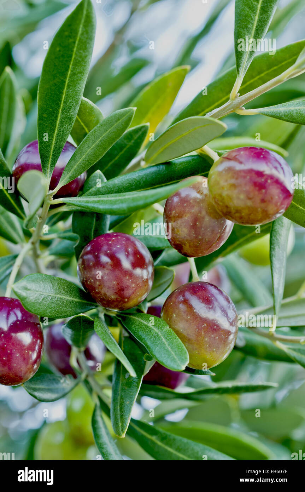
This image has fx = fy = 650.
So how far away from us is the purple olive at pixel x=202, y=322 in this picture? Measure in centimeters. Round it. About 18 centimeters
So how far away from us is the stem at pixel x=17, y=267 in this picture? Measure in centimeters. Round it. About 19 centimeters
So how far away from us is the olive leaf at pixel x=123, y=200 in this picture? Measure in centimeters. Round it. About 16 centimeters
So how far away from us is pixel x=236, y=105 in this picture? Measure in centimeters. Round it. About 18 centimeters
